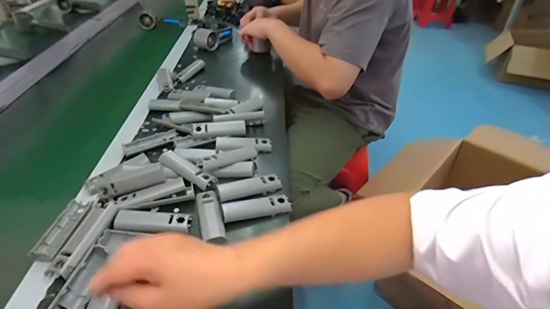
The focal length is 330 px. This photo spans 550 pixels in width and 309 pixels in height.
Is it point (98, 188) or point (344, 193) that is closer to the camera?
point (98, 188)

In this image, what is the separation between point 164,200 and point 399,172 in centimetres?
79.6

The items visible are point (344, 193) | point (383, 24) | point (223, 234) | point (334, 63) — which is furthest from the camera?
point (344, 193)

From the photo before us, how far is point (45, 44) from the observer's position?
53.27 inches

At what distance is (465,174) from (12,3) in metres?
2.090

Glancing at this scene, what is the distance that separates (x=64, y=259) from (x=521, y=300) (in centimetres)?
49.9

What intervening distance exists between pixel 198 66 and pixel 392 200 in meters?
0.731

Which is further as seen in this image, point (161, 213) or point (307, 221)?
point (161, 213)

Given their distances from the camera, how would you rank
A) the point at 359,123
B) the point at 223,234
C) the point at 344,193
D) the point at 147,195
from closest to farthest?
the point at 223,234 < the point at 147,195 < the point at 359,123 < the point at 344,193

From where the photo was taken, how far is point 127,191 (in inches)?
21.08

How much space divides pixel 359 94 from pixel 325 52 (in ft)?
0.638

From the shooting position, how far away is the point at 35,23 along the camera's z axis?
1271mm

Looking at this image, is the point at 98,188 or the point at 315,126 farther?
the point at 315,126

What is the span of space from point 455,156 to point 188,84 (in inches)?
33.42

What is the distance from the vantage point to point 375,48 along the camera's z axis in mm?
920

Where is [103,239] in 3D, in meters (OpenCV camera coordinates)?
(-0.235, 0.117, 0.459)

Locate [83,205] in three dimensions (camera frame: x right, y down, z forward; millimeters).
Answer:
(-301, 81, 525)

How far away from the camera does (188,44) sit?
1.072 m

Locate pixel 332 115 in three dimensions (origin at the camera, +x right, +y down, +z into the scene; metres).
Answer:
(0.169, -0.115, 0.987)

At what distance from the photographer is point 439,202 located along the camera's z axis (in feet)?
1.162

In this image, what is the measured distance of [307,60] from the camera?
0.804 m

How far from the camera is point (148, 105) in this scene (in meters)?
0.753

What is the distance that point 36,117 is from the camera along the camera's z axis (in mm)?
768
